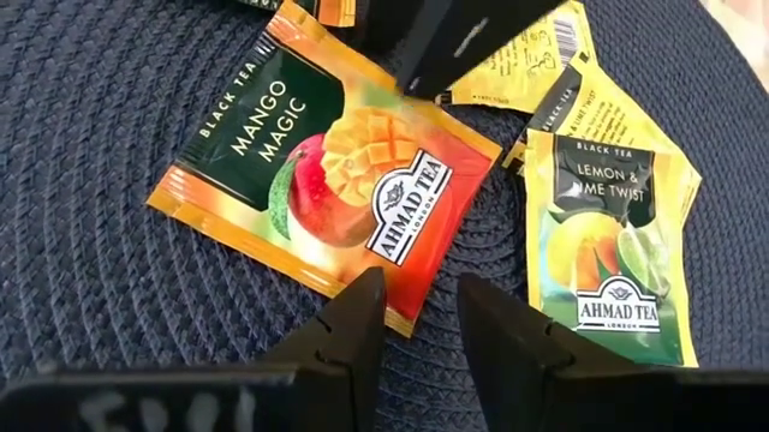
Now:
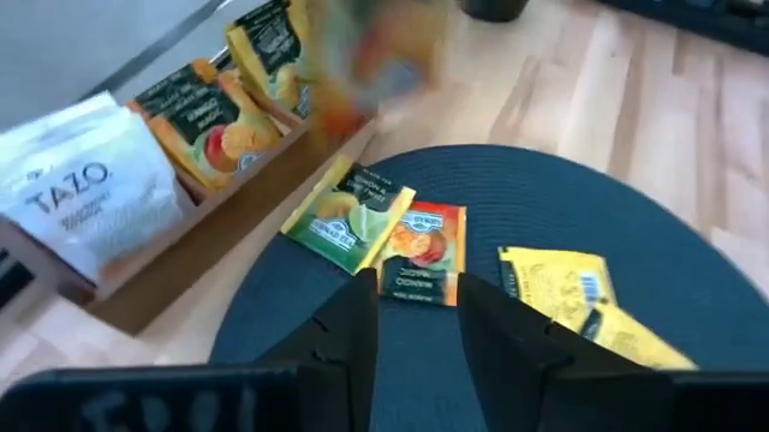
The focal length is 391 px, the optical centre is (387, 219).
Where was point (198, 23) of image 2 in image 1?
out of view
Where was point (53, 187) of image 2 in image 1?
out of view
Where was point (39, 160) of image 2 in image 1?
out of view
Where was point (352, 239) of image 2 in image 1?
out of view
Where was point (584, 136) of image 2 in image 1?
out of view
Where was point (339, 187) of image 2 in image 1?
out of view
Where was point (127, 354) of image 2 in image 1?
out of view
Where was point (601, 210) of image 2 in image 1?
out of view
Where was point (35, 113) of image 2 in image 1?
out of view
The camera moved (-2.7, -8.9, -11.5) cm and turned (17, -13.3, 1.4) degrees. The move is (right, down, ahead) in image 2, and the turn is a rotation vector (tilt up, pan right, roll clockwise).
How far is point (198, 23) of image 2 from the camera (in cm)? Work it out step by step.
Match in image 1: out of view, so can't triangulate
Depth by eye ≈ 167.6 cm
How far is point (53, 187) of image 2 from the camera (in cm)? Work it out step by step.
Match in image 1: out of view, so can't triangulate
Depth by eye ≈ 18.4 cm
